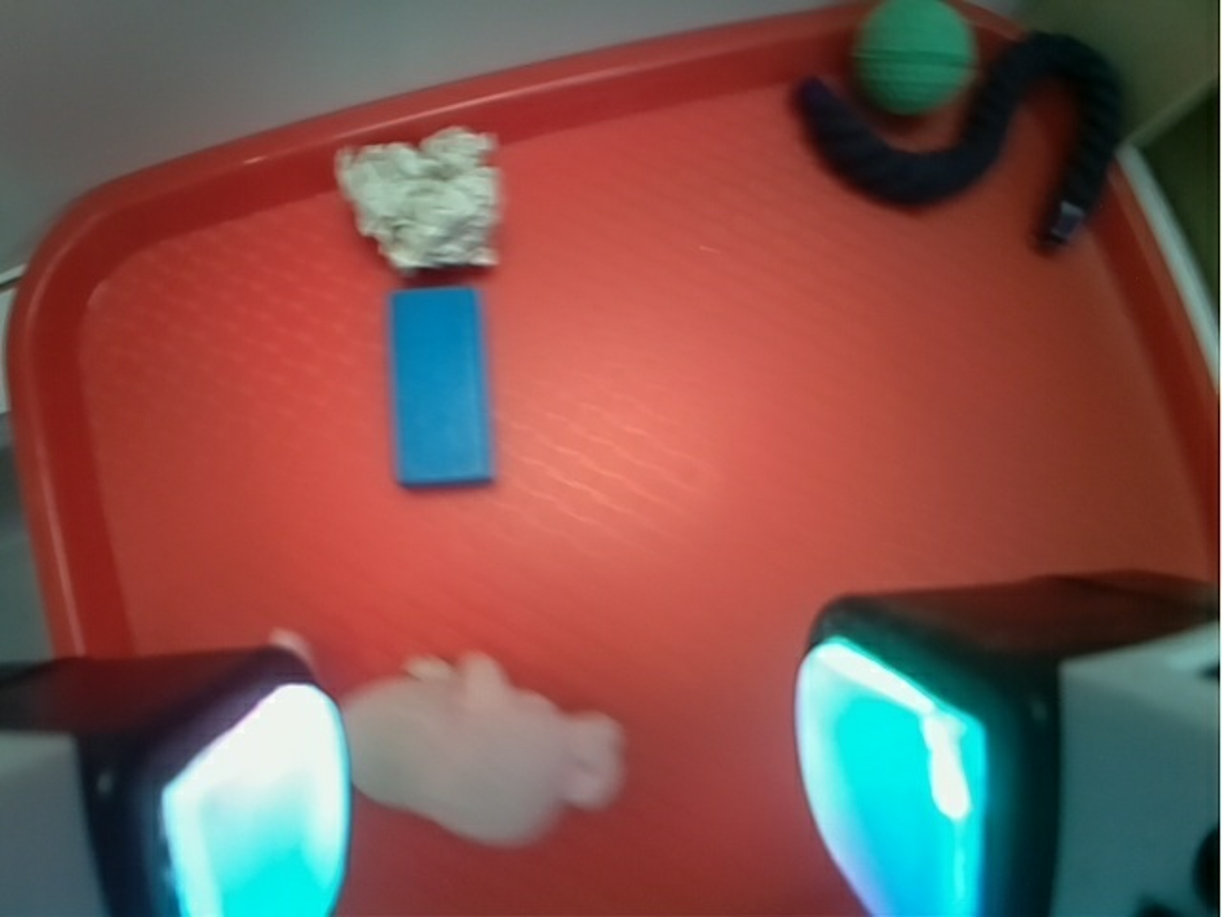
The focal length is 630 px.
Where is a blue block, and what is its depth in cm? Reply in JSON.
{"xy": [440, 358], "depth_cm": 19.3}
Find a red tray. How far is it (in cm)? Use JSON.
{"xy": [783, 392], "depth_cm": 21.0}
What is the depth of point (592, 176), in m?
0.218
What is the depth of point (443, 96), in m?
0.209
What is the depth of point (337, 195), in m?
0.211
